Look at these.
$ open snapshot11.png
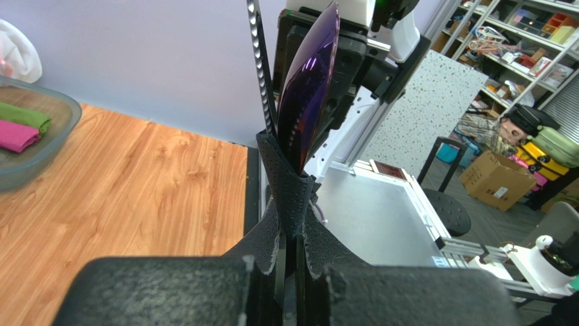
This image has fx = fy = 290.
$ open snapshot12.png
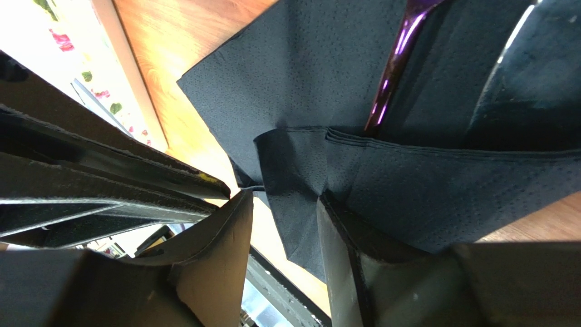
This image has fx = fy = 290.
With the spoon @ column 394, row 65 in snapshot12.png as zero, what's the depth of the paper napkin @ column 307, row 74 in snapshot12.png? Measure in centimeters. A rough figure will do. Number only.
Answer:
3
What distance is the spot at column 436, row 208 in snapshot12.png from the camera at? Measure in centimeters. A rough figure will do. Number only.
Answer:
9
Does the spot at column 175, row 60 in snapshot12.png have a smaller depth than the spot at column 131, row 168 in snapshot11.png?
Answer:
yes
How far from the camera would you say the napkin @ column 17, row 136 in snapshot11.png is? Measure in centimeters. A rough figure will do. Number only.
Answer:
52
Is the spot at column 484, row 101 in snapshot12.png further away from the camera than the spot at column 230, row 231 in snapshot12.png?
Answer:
no
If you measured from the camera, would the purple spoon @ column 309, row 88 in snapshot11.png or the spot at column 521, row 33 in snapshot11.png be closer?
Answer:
purple spoon @ column 309, row 88 in snapshot11.png
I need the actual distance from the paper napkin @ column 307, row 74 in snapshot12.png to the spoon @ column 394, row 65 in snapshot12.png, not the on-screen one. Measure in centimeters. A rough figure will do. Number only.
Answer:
4
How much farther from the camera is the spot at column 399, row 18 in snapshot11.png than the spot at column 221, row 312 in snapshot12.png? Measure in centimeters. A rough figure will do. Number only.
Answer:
22
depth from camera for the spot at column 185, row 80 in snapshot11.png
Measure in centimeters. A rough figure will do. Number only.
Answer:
74
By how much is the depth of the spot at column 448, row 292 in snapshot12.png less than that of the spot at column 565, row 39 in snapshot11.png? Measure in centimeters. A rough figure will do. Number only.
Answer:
338
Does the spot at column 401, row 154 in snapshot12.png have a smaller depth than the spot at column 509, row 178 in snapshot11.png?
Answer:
yes
